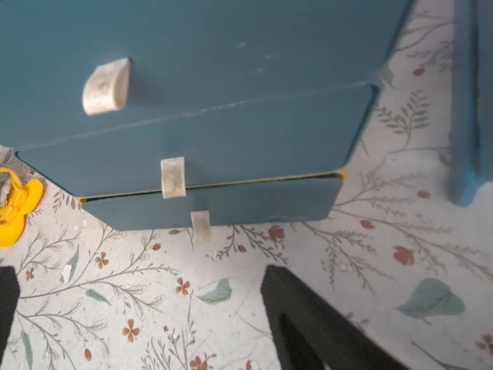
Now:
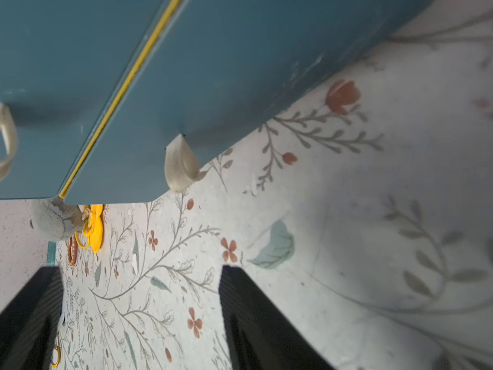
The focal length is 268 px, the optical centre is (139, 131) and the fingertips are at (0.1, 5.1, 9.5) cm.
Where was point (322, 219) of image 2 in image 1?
[251, 285]
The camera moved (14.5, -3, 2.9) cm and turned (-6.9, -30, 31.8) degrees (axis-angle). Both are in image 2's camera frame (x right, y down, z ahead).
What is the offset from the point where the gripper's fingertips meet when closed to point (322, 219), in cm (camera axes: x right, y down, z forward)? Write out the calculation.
Same point in image 1: (251, 285)
Lens distortion: small
With the camera's turn undone = (251, 285) rotated by (6.9, 30, -31.8) degrees = (582, 149)
Disparity in x = 582 - 322 = 260 px
Pixels from centre = 582 - 139 = 443 px
Depth = (focal length * move right - pixels from centre * move ahead) / disparity = (268 * 14.5 - 443 * 2.9) / 260 = (3886 - 1284.7) / 260 = 2601.3 / 260 = 10.0 cm
Right of the camera ≈ 6.9 cm
Down from the camera ≈ 3.1 cm
Offset = (right, down, depth) - fingertips = (6.9, 3.1, 10.0) - (0.1, 5.1, 9.5) = (6.8, -2.0, 0.5) cm
Between the fingers? no
